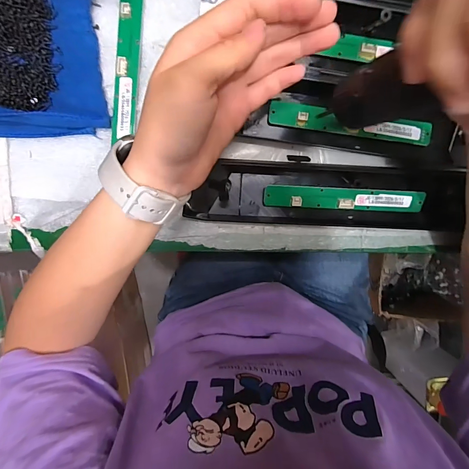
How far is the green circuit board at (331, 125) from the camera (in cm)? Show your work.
Edges: (268, 111), (432, 134)
True size ~ 13.9 cm
Apparent size = sqrt((432 - 268)**2 + (134 - 111)**2) = 166 px
Focal length ~ 320 px
Depth = focal length * true size / apparent size = 320 * 13.9 / 166 = 26.8 cm
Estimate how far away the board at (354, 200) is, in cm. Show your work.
Edges: (263, 194), (424, 203)
True size ~ 13.8 cm
Apparent size = sqrt((424 - 263)**2 + (203 - 194)**2) = 161 px
Depth = focal length * true size / apparent size = 320 * 13.8 / 161 = 27.4 cm
